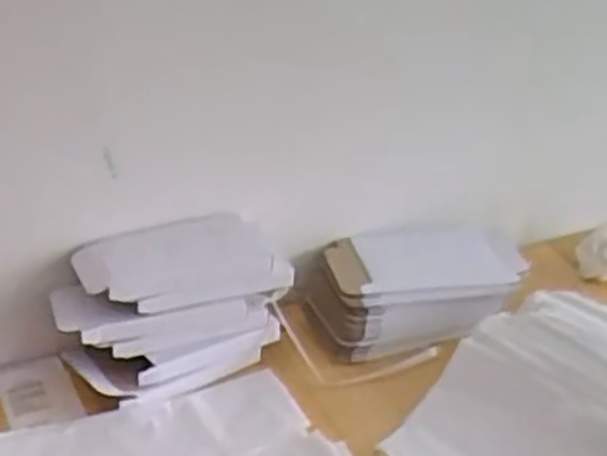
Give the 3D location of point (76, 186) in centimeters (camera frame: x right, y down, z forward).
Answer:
(-18.7, -3.5, 72.0)

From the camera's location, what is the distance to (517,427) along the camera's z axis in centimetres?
65.2

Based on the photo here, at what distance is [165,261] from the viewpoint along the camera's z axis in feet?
2.379

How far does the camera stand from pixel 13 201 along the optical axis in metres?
0.708

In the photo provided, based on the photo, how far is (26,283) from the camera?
73.1 centimetres

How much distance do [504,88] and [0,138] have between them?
1.315 ft

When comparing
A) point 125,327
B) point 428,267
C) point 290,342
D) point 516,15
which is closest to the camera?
point 516,15

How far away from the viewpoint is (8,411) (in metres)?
0.691

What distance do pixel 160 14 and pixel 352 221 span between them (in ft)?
1.023

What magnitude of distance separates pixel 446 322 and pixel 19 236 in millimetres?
371

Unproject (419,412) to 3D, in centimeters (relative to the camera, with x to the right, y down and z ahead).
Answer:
(9.0, 14.3, 68.5)

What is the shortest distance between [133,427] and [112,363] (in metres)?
0.056

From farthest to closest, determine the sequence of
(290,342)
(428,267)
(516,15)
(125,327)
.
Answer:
(428,267) → (290,342) → (125,327) → (516,15)

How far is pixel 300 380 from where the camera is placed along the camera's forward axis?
74.4 centimetres

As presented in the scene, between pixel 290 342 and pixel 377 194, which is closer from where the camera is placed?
pixel 290 342

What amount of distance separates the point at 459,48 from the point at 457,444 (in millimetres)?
292

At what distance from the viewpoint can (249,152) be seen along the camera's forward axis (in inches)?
33.77

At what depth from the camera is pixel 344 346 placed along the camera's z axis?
76.1 cm

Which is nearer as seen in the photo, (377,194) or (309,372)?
(309,372)

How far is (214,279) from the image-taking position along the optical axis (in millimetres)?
720

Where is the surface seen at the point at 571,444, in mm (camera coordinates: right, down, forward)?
(188, 152, 630)

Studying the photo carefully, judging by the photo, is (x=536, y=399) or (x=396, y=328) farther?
(x=396, y=328)

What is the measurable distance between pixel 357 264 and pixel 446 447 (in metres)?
0.216
